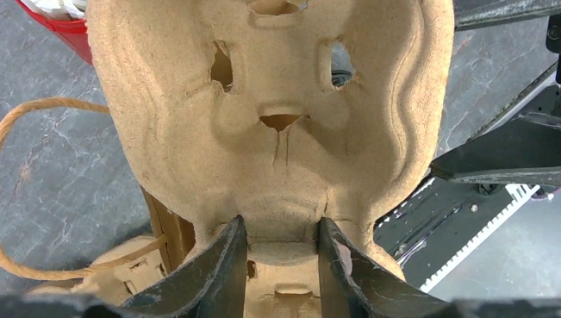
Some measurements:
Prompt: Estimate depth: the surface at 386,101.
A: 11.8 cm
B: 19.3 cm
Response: A

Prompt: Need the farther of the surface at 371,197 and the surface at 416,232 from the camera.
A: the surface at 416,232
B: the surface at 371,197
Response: A

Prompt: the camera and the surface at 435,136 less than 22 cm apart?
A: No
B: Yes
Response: B

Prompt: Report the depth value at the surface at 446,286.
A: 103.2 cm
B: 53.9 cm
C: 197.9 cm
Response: B

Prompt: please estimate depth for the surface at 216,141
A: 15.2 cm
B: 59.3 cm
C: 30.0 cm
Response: A

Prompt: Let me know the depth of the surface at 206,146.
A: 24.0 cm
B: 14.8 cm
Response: B

